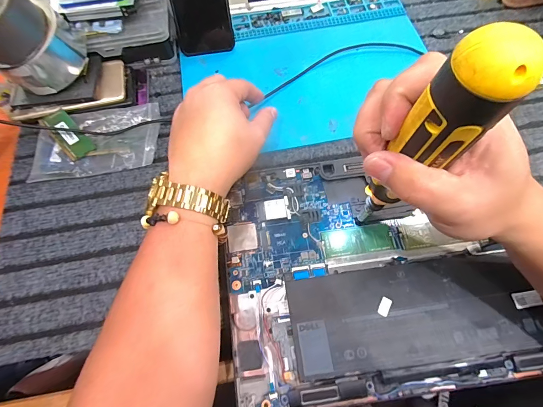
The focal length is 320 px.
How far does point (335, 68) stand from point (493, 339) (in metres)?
0.36

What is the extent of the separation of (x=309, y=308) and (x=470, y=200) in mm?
173

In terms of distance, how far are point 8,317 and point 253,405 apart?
10.16 inches

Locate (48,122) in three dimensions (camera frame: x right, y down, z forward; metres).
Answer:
(-0.269, -0.098, 0.380)

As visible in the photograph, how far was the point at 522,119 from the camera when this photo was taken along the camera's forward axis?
0.41m

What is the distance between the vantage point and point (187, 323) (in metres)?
0.24

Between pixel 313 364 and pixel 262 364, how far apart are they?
1.77 inches

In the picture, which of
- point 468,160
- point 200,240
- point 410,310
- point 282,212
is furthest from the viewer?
point 282,212

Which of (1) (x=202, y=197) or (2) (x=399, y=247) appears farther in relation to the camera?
(2) (x=399, y=247)

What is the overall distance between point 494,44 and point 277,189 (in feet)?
0.82

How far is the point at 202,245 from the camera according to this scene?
0.27 meters

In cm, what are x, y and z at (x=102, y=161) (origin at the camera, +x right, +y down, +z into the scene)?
(-20.2, -5.1, 38.1)

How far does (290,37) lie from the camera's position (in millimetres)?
469

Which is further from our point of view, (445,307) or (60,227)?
(60,227)

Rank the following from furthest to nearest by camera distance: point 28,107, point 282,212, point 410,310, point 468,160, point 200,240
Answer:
point 28,107 → point 282,212 → point 410,310 → point 200,240 → point 468,160

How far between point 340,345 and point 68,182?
0.35 meters

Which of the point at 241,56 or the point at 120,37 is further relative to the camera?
the point at 241,56

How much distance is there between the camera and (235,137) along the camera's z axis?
0.29m

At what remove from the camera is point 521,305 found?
300 mm

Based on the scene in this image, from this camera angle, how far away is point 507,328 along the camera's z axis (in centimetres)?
29.4

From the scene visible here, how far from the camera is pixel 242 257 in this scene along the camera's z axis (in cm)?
32.4

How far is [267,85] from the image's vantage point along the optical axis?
1.414 feet

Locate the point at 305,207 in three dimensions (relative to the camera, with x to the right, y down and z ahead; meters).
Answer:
(0.037, 0.004, 0.345)
